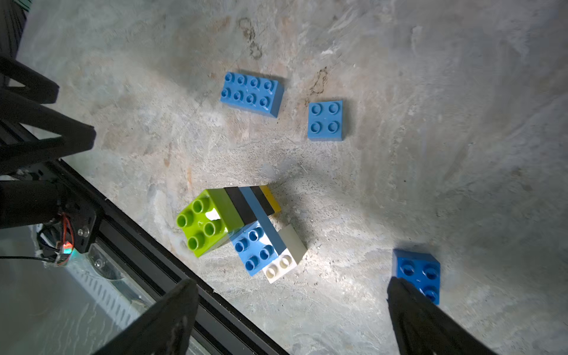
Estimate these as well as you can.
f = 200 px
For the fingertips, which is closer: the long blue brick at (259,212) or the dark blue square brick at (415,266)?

long blue brick

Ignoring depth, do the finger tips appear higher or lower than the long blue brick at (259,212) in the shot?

lower

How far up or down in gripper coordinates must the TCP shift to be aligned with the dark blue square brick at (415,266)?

down 4.9 cm

